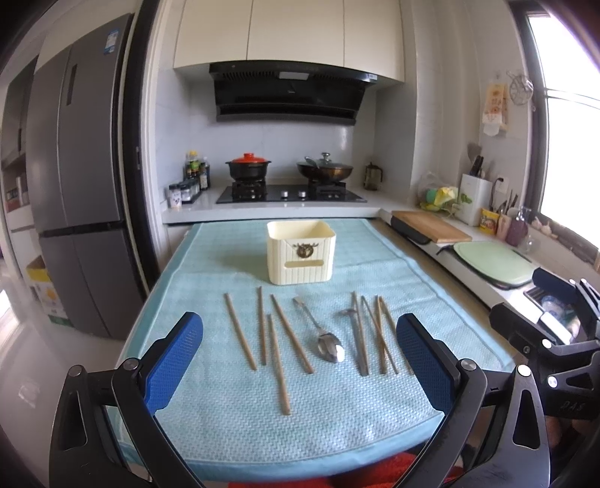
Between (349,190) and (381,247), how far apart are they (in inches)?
28.98

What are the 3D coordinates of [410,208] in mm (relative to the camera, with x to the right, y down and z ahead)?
(577, -203, 1083)

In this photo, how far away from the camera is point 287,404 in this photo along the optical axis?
0.28 m

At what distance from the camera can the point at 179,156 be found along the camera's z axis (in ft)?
3.65

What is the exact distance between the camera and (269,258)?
0.56 meters

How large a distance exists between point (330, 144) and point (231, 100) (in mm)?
712

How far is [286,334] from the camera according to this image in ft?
1.39

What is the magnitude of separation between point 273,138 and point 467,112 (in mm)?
1177

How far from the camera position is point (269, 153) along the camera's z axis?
1.40 metres

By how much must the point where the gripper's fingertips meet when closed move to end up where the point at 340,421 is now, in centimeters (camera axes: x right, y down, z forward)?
(5.9, 20.6, 12.2)

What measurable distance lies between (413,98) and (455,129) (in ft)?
0.90

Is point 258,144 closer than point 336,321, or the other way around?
point 336,321

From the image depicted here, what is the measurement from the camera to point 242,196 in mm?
1136

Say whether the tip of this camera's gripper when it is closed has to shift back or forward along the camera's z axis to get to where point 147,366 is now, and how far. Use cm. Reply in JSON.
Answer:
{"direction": "back", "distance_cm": 6.8}

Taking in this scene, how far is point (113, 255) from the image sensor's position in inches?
33.90

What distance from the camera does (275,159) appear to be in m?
1.43

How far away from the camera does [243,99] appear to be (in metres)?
1.10

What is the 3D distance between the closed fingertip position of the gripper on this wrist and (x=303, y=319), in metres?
0.35

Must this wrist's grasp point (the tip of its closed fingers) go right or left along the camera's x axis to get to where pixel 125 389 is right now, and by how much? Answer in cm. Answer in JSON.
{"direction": "left", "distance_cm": 5.6}

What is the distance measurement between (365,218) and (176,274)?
845mm

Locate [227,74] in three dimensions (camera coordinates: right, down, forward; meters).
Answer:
(-0.361, -0.881, 0.895)

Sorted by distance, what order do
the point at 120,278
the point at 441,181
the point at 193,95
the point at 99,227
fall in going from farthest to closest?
1. the point at 193,95
2. the point at 441,181
3. the point at 120,278
4. the point at 99,227

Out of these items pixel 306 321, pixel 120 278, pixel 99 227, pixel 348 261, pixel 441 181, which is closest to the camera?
pixel 306 321

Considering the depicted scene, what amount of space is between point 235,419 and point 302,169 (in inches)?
45.59

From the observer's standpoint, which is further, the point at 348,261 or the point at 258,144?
the point at 258,144

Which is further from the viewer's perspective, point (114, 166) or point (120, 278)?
point (120, 278)

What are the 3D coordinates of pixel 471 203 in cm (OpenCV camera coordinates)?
(85.5, -22.2, 89.0)
